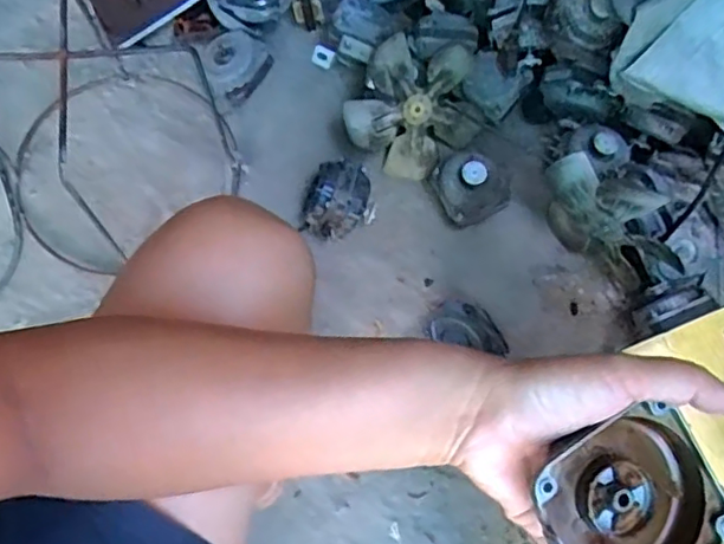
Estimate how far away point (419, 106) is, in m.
0.885
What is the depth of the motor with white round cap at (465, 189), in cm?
89.4
